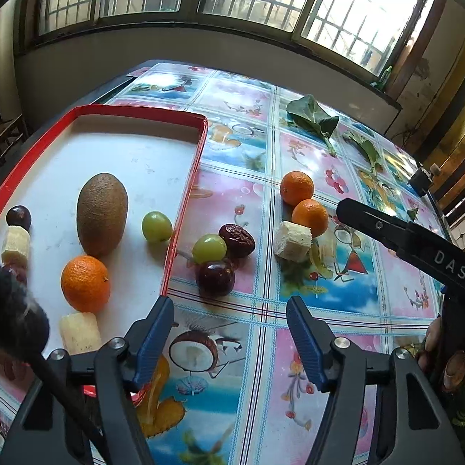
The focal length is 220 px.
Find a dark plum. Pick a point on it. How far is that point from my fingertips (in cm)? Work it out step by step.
Where the fingertips would meet: at (230, 299), depth ~ 13.1 cm
Dark plum: at (215, 279), depth ~ 14.4 cm
Forward = object depth - fingertip depth = 14.4 - 13.1 = 1.3 cm
Right of the fingertips ~ -1.0 cm
Down from the fingertips ~ -1.0 cm
Distance = sqrt(forward**2 + right**2 + down**2) = sqrt(1.3**2 + (-1.0)**2 + (-1.0)**2) = 1.9 cm
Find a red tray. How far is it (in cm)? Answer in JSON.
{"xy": [190, 179], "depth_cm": 17.2}
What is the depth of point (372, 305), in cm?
18.4
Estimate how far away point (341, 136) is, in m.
0.381
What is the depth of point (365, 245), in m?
0.225
